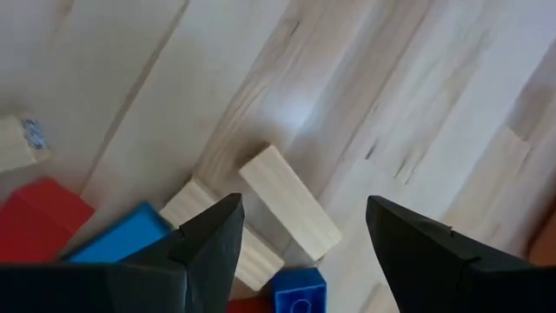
Prompt: If I want a cropped picture showing the red block near (39, 213) without the blue block near (126, 236), should I cut from the right or left side?
Response: right

Prompt: With zero at the image's left edge, would a horizontal ruler reading at the blue block near (126, 236) exceed one at the red block near (39, 213)?
Response: yes

